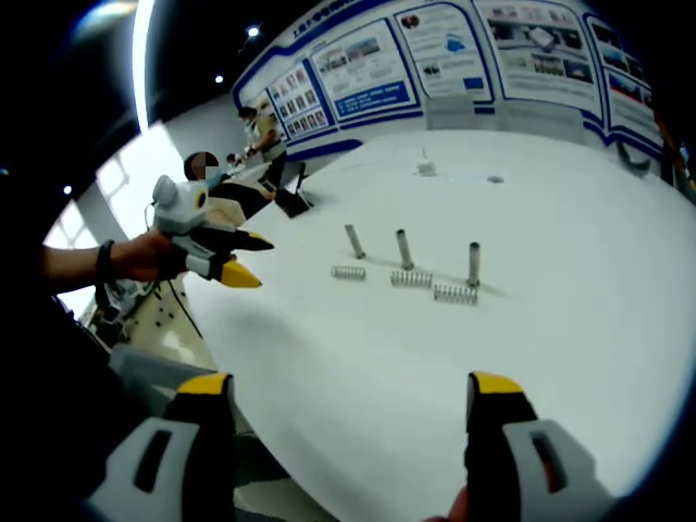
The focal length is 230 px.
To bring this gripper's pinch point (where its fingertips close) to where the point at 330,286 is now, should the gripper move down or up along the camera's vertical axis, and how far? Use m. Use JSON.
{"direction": "up", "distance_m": 0.037}

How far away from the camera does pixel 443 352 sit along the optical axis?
198mm

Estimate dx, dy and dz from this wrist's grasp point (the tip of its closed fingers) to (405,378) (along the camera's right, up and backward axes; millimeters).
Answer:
(46, -40, -66)

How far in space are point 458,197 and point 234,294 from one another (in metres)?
0.469

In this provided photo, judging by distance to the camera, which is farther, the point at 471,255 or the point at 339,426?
the point at 471,255

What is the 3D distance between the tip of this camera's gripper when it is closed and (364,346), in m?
0.111

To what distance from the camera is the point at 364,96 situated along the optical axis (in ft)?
6.471

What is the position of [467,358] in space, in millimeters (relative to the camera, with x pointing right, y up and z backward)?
(108, -83, -184)

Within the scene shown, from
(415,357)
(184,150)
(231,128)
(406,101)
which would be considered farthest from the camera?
(231,128)

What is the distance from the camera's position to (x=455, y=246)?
298 mm

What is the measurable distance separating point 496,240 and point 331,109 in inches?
114.24

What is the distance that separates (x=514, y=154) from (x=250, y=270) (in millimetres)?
761

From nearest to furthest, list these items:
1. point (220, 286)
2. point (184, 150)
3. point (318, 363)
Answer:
point (318, 363), point (220, 286), point (184, 150)

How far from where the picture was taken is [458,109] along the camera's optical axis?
1360 millimetres

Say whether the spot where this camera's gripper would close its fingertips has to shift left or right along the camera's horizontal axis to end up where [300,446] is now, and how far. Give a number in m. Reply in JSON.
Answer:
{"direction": "left", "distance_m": 0.053}

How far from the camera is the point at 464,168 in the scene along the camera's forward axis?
18.95 inches

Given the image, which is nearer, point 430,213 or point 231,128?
point 430,213

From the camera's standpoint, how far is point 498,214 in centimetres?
31.4

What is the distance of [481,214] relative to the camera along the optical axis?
32.9 cm

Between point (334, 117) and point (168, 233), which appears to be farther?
point (334, 117)

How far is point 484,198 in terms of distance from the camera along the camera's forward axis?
1.183ft

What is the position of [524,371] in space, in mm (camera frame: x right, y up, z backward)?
(157, -92, -148)

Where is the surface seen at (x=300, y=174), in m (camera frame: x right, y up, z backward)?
(-0.128, 0.238, -0.530)

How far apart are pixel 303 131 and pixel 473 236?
341.0 centimetres

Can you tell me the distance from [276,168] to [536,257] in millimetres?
2376

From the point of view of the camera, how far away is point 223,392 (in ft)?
0.260

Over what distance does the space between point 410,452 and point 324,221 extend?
0.447 metres
